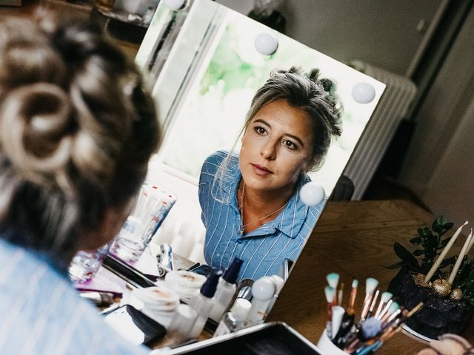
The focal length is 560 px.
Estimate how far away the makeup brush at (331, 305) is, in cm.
86.3
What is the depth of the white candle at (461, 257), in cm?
118.0
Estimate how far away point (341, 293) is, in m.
0.933
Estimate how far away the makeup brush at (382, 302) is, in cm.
91.0
